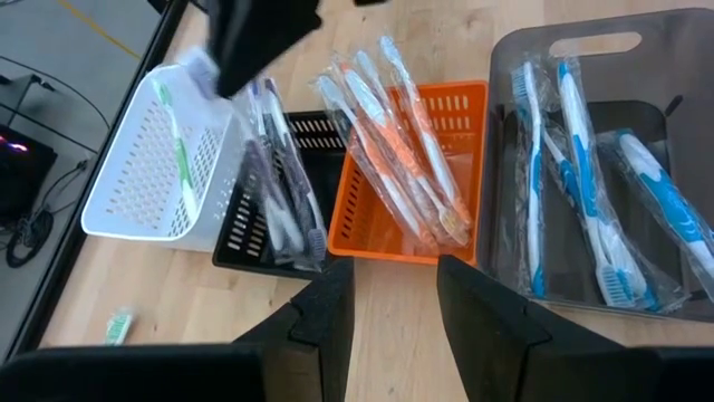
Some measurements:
Along the camera's viewing axis, the orange tray seen at <364, 212> is 31.8cm out.
By my estimate, the spot at <173, 219> is 41.5cm from the camera.
The estimated depth of the wrapped toothbrush seen at <271, 156> from the camera is 33.6cm.
The camera is separated from the grey tray seen at <590, 168> by 25.4cm.
